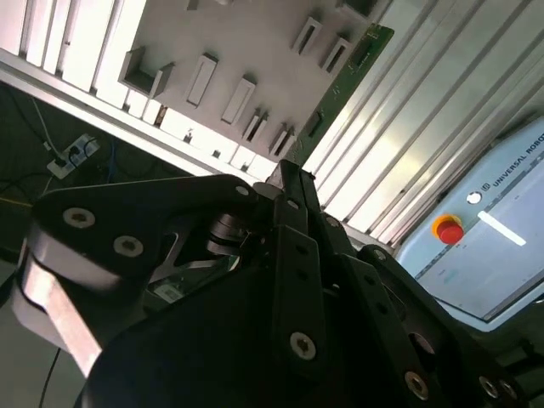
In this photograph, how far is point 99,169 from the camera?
1.335 meters

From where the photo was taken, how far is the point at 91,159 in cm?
131.3

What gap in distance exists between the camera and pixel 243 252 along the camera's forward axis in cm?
11.4

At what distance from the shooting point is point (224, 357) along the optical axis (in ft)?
0.205

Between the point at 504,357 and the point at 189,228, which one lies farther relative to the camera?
the point at 504,357

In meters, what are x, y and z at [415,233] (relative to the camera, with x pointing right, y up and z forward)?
(0.193, -0.042, 0.448)

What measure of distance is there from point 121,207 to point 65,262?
0.018m

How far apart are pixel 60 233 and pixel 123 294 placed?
0.058 feet

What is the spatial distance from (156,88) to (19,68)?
176mm

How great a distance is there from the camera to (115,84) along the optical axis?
38.4 cm

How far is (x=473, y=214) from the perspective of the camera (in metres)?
0.423

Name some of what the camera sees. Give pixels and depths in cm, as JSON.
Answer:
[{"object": "tray", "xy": [256, 42], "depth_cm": 35.2}, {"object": "ram", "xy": [342, 88], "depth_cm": 17.2}]

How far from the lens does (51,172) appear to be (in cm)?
134.4

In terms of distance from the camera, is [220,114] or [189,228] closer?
[189,228]

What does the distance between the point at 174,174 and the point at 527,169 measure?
118.0cm

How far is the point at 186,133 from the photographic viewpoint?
1.359ft

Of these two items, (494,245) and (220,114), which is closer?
(220,114)

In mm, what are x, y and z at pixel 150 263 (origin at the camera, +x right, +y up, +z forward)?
(-26, -13, 72)
